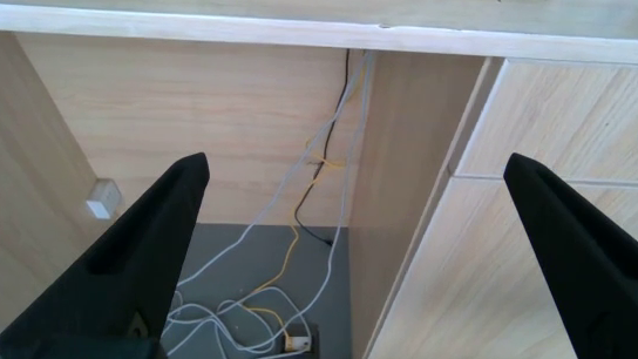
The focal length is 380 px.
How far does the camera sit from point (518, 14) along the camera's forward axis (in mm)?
304

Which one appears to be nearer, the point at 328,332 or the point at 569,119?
the point at 569,119

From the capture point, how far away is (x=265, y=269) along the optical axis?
4.111ft

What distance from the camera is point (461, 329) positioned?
0.68 metres

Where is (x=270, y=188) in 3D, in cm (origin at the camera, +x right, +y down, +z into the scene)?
(-14.8, 2.9, 121.3)

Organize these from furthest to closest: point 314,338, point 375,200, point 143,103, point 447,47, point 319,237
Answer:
point 319,237 > point 314,338 > point 143,103 > point 375,200 > point 447,47

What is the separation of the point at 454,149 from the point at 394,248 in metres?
0.27

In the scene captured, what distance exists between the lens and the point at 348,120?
992 millimetres

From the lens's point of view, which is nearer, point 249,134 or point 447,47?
point 447,47

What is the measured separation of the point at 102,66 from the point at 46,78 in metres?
0.15

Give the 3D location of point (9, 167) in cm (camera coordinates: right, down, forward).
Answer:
(-67.0, -2.7, 86.1)

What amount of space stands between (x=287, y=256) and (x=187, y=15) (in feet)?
3.46

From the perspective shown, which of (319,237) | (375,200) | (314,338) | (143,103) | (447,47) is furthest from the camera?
(319,237)

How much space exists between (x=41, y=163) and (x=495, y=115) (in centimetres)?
102.6

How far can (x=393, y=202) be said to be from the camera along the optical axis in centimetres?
65.0

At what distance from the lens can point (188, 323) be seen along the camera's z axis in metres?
1.16

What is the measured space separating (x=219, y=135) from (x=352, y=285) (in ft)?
1.91

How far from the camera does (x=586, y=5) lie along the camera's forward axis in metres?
0.31

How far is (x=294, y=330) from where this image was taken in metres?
1.14

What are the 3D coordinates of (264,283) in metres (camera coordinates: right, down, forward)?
(-0.169, 0.328, 1.225)

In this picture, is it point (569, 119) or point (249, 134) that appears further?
point (249, 134)

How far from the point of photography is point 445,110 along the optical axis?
1.364 ft

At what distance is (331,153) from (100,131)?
628mm
